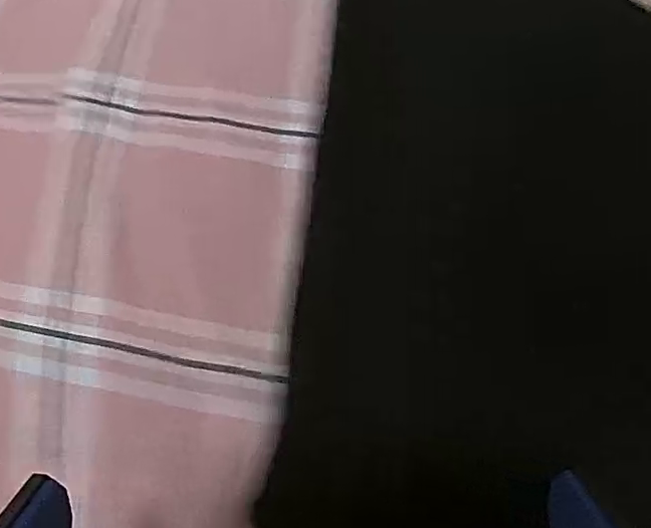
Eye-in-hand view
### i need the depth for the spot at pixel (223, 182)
about 21 cm

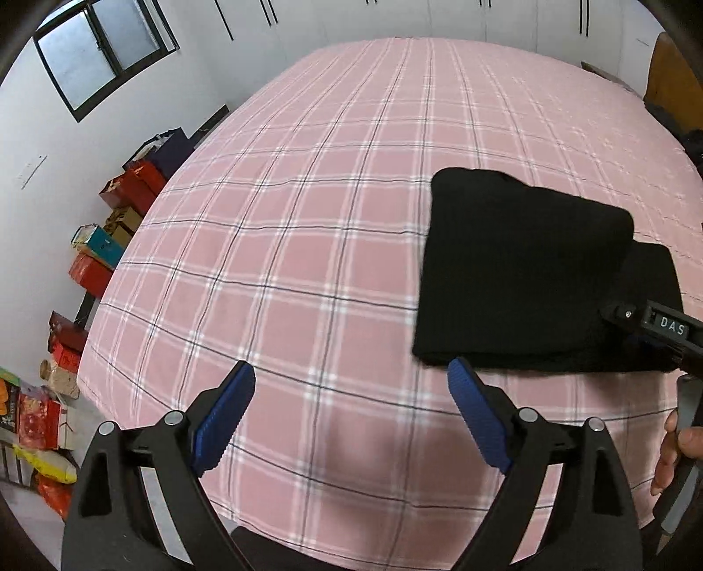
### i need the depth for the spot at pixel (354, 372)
about 24 cm

